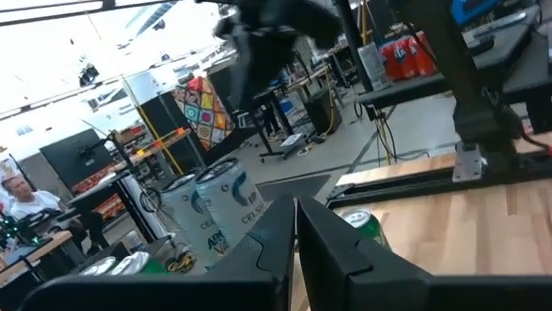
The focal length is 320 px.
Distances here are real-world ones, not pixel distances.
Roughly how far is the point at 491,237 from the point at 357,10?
875 mm

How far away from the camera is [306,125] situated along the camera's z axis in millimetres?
5065

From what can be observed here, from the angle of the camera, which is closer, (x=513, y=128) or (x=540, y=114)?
(x=513, y=128)

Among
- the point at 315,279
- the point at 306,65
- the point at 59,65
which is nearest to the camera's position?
the point at 315,279

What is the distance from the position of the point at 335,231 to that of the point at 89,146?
3.488m

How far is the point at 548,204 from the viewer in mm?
508

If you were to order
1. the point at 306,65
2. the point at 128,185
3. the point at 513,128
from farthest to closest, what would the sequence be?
the point at 306,65, the point at 128,185, the point at 513,128

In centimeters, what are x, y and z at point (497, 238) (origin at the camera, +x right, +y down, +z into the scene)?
(33.0, 12.4, 49.1)

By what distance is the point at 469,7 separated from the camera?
0.919m

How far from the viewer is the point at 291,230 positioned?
0.078 m

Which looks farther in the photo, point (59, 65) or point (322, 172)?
point (59, 65)

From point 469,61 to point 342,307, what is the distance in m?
0.582

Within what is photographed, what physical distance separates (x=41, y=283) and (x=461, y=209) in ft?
9.571

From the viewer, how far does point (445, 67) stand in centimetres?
54.0

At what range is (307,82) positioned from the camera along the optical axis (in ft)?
16.243

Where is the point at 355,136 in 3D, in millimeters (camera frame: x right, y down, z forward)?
(968, -234, 3993)

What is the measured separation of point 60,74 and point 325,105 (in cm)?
365.5

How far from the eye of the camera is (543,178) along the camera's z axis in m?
0.564

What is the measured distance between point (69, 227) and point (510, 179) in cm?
317.5

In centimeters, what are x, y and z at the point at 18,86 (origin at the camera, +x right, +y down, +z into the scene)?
(-325.6, -87.2, 393.6)

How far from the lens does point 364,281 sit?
0.055 m

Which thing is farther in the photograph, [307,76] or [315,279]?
[307,76]

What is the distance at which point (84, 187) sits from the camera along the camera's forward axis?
9.857 ft
